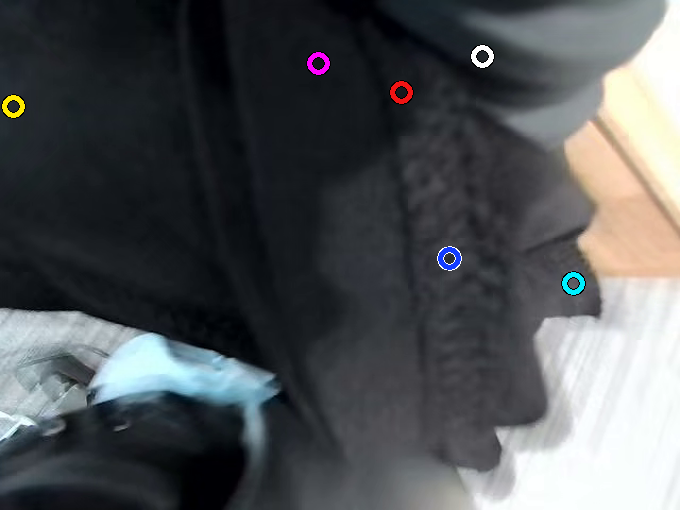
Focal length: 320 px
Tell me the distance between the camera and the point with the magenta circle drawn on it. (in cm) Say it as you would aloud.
Eight centimetres.
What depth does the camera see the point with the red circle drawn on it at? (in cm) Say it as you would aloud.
Eight centimetres.
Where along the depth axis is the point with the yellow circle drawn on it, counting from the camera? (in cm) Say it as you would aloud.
Eleven centimetres.
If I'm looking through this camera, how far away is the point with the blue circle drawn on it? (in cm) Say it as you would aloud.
Nine centimetres.
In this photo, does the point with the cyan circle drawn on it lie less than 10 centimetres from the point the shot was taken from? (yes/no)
No.
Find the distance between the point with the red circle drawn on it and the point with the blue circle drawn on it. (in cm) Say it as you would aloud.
Four centimetres.
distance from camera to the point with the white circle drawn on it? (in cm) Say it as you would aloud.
Six centimetres.
